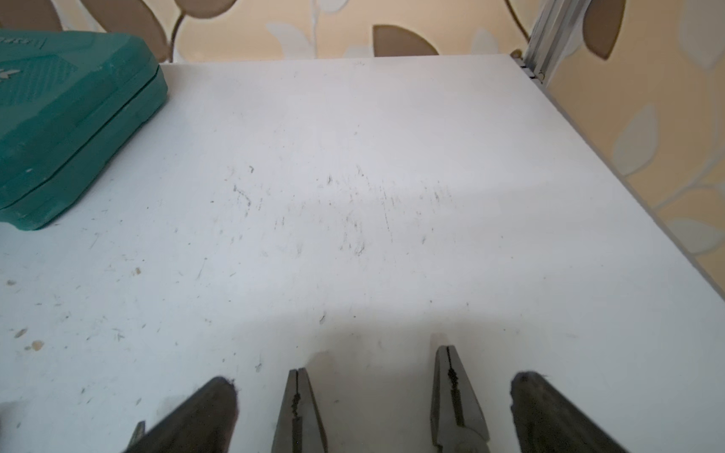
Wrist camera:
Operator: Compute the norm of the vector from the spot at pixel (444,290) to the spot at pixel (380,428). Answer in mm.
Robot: 85 mm
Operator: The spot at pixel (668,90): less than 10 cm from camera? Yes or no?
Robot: no
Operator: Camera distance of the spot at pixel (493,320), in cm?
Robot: 17.5 cm
